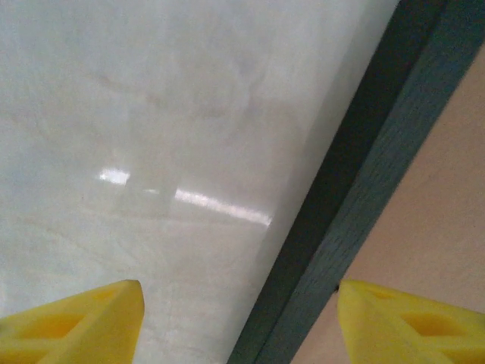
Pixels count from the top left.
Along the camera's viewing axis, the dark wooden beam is 9.0 centimeters out.
